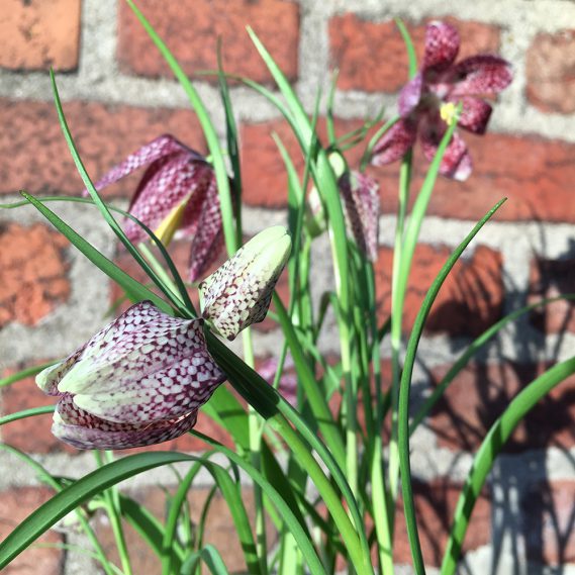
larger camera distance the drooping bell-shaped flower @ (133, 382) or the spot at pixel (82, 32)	the spot at pixel (82, 32)
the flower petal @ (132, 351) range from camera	11.5 inches
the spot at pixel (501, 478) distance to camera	24.4 inches
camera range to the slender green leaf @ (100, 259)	11.4 inches
